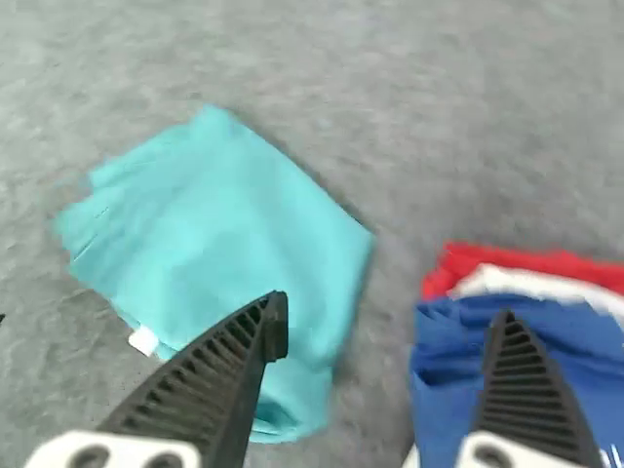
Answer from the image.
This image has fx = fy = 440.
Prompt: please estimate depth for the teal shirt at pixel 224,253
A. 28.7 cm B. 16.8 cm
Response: A

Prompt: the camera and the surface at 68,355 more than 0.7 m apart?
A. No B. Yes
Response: A

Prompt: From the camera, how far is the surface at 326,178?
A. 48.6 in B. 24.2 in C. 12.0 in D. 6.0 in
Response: C

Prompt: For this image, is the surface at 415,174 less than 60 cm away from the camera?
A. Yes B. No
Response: A

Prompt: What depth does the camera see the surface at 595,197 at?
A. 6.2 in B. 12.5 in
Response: B

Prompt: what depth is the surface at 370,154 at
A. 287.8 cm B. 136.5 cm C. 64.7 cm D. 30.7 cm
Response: D

